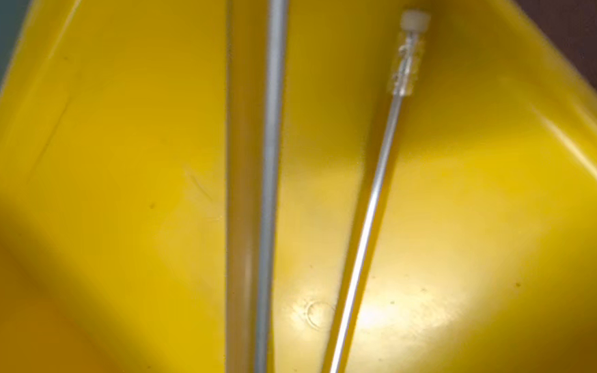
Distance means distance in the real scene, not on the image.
range pixel (421, 167) to pixel (518, 40): 3.6 cm
viewer distance to pixel (451, 201): 13.5 cm
pixel (410, 250) camera depth: 14.2 cm
pixel (518, 40) or pixel (109, 272) farther away: pixel (109, 272)
spatial distance pixel (109, 272) to pixel (410, 250): 11.5 cm
